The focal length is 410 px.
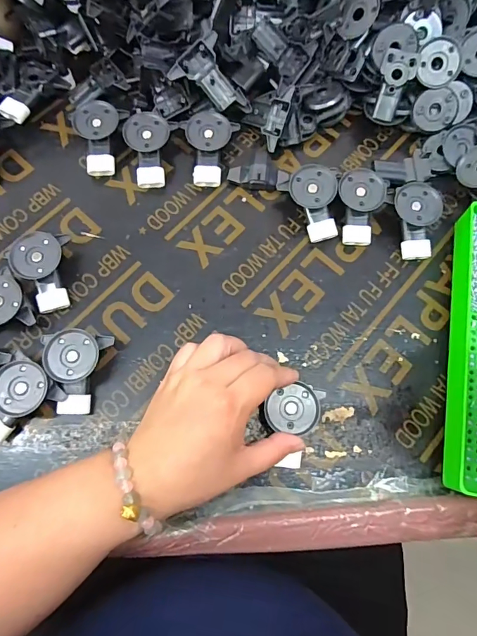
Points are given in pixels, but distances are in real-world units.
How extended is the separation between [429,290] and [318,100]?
223 millimetres

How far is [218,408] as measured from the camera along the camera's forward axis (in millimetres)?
270

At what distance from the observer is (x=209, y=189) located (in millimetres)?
408

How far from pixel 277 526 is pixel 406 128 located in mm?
404

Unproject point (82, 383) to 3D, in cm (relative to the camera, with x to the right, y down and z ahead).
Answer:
(-12.7, 5.4, 33.6)

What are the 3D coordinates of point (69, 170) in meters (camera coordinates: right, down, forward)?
(-0.169, -0.147, 0.410)

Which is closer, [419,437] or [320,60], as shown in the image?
[419,437]

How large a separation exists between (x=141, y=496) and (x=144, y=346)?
0.14 metres

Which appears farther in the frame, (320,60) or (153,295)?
(320,60)

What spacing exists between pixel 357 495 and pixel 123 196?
34.3 centimetres

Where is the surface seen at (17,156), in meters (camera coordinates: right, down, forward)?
(-0.221, -0.162, 0.412)

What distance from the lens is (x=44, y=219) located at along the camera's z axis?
15.50 inches

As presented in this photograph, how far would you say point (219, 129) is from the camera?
401mm

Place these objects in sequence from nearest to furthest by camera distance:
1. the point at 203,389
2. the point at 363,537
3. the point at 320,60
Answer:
the point at 203,389, the point at 363,537, the point at 320,60

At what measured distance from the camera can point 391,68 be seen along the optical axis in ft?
1.28

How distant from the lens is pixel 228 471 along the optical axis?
273 millimetres

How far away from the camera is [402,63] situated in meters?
0.39

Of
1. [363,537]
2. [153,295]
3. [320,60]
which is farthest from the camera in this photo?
[320,60]

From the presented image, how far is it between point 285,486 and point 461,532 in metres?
0.14

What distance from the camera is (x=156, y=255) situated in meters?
0.39

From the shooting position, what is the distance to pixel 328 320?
374mm

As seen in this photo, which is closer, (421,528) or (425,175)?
(421,528)

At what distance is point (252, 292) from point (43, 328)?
189 millimetres
